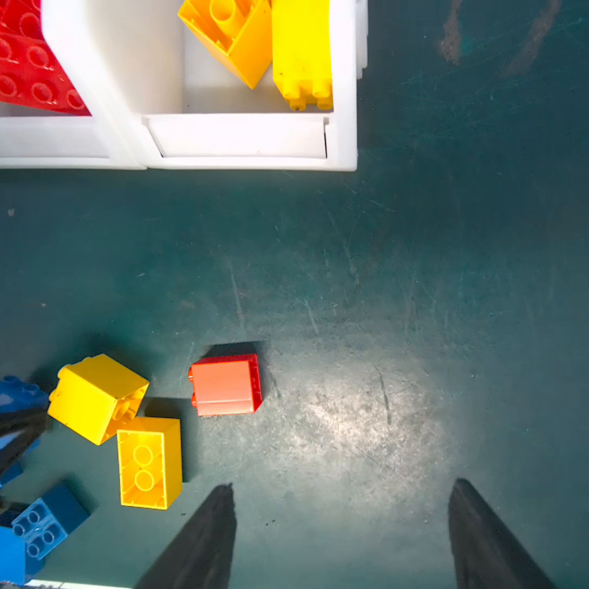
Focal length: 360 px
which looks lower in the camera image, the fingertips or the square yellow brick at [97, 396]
the fingertips
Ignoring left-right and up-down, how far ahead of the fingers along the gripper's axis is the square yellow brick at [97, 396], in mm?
112 millimeters
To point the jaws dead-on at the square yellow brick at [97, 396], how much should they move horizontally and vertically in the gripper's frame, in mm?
141 millimeters left, 60 millimeters down
